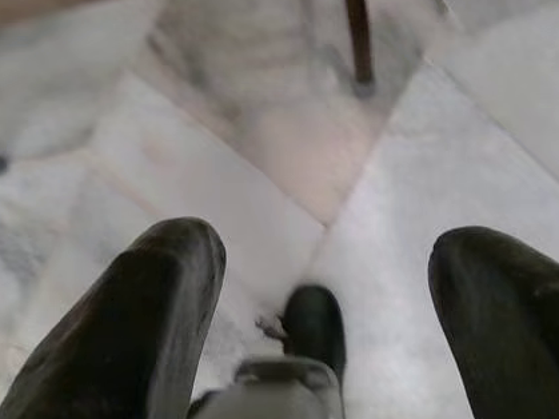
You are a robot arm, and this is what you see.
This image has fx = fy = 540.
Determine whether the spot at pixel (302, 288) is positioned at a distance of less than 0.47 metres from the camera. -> No.
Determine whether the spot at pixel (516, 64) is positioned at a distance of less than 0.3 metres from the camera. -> No.
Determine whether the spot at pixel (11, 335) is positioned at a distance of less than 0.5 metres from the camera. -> No.
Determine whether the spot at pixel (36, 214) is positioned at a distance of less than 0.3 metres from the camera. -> No.
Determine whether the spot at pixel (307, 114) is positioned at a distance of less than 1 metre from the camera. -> Yes.
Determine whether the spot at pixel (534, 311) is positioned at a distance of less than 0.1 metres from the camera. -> Yes.
